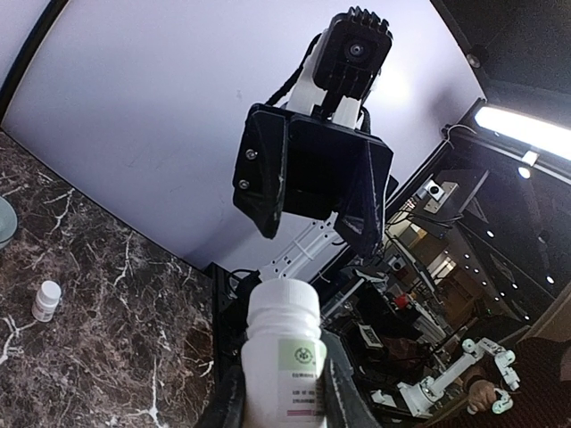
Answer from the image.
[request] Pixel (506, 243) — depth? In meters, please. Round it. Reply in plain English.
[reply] The camera sees pixel (506, 243) at a depth of 4.1 m.
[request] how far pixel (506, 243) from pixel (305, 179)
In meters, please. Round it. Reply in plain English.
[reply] The distance from pixel (506, 243) to pixel (305, 179) is 5.5 m.
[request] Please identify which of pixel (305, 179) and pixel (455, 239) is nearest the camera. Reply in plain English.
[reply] Of pixel (455, 239) and pixel (305, 179), the one nearer the lens is pixel (305, 179).
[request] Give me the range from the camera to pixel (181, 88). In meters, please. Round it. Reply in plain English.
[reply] From the lens, pixel (181, 88) is about 0.6 m away.
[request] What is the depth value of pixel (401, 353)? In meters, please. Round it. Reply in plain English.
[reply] Looking through the camera, pixel (401, 353) is about 3.2 m away.
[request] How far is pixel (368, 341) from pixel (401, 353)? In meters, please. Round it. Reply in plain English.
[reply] The direct distance between pixel (368, 341) and pixel (401, 353) works out to 0.6 m.
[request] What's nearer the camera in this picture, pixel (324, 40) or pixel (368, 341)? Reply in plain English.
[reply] The nearer to the camera, of pixel (324, 40) and pixel (368, 341), is pixel (324, 40).
